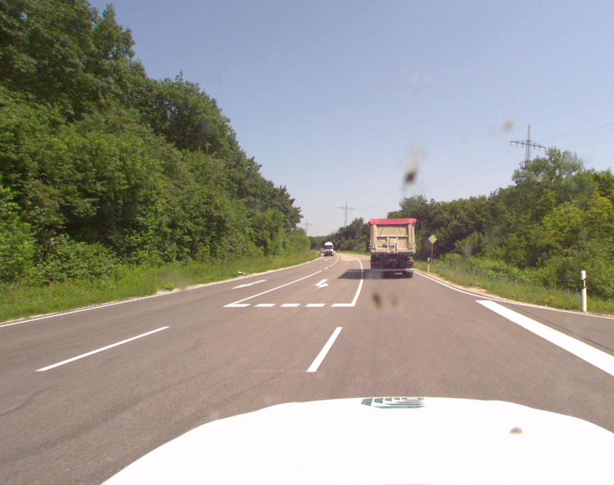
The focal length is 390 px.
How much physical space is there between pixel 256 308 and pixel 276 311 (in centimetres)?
110

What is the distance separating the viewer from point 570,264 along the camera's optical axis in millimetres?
14674

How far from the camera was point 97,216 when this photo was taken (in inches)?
888

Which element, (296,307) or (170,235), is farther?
(170,235)

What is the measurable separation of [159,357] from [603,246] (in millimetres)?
19842

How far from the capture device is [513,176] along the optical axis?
1351 inches

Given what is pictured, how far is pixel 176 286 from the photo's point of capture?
63.9ft

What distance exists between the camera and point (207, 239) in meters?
32.5

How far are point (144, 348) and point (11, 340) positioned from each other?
9.83ft

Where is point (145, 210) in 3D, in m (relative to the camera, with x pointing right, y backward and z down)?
(-8.72, -24.23, -1.76)

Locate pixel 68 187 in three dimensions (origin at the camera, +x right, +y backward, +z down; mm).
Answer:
(-10152, -19753, -2356)

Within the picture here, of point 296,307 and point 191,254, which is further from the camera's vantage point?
point 191,254

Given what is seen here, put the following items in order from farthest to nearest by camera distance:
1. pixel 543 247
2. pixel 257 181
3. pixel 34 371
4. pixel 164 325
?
pixel 257 181 > pixel 543 247 > pixel 164 325 > pixel 34 371

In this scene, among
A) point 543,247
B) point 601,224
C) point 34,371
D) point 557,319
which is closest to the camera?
point 34,371

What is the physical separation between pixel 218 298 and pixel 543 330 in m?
10.8

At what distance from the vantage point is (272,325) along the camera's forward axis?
339 inches

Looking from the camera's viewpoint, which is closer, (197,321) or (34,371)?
(34,371)

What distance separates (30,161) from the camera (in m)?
17.9

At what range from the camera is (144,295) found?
16464mm

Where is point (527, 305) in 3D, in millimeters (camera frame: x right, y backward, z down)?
(6310, -9962, 1784)

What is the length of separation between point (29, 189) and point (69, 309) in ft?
23.1

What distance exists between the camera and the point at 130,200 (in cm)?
2320

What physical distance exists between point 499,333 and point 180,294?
12.7 m
